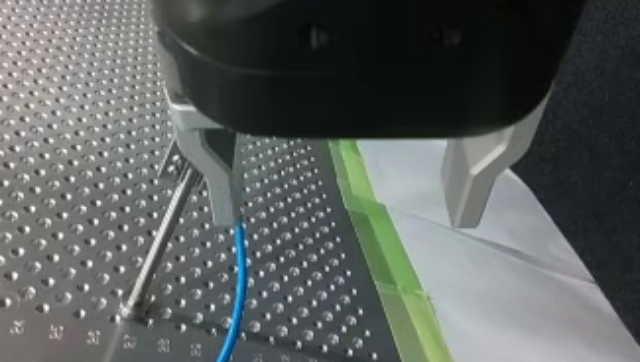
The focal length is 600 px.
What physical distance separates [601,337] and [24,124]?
56.4 centimetres

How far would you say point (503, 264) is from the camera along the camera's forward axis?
62.5 cm

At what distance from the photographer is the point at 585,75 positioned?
0.83 m

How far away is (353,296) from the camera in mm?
466

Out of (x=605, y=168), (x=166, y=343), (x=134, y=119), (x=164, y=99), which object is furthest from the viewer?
(x=605, y=168)

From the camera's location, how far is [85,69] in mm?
553

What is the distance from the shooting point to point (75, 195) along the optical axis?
41.5cm

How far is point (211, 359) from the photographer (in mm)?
359

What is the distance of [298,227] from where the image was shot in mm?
504

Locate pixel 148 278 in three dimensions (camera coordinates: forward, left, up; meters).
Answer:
(0.346, 0.100, -0.057)

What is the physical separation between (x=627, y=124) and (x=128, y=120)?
60.7cm

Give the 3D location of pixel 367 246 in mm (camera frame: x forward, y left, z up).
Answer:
(528, -42, -58)

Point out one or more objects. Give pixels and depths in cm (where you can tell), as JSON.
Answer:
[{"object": "cable", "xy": [241, 290]}, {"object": "plain post", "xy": [158, 242], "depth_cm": 33.0}]

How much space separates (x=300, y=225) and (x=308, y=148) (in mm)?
134

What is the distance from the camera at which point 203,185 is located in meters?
0.49

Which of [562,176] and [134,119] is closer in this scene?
[134,119]

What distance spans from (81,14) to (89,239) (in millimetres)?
342

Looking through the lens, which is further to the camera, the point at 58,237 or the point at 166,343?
the point at 58,237
